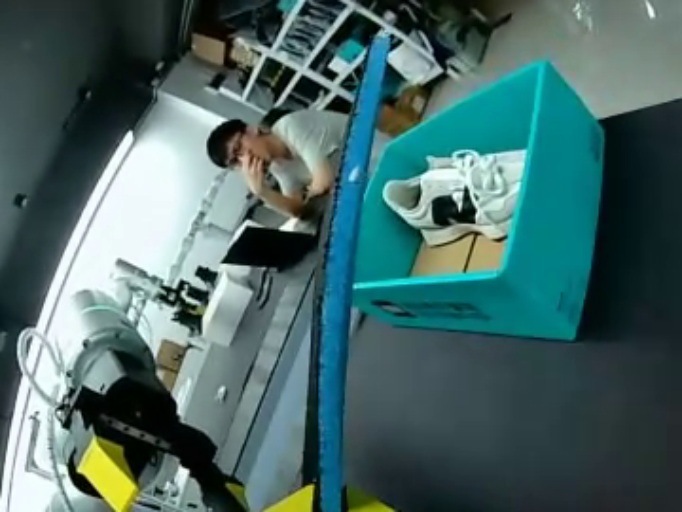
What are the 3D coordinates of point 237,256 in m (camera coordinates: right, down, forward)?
(-0.379, -0.004, 1.439)

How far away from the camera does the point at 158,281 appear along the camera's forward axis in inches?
57.31

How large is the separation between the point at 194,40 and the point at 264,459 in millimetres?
4606

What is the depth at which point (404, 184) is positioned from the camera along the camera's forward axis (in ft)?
2.092

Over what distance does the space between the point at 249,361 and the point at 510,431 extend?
1198 millimetres

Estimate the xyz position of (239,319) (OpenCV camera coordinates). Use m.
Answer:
(-0.492, 0.298, 1.869)

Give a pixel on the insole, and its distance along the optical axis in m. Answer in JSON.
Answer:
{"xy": [345, 237], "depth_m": 0.095}

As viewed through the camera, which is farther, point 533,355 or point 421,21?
point 421,21

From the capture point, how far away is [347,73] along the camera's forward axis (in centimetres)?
362.9

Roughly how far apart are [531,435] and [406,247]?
0.415 meters

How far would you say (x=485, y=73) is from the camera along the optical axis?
105.29 inches

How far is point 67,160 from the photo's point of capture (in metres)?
3.874

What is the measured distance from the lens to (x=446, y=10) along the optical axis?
9.251ft

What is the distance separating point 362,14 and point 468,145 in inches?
114.69

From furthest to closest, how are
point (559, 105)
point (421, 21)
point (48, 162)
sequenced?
point (48, 162) > point (421, 21) > point (559, 105)

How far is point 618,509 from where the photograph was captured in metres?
0.220

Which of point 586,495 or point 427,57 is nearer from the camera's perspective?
point 586,495

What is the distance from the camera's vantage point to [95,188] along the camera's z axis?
13.011 feet
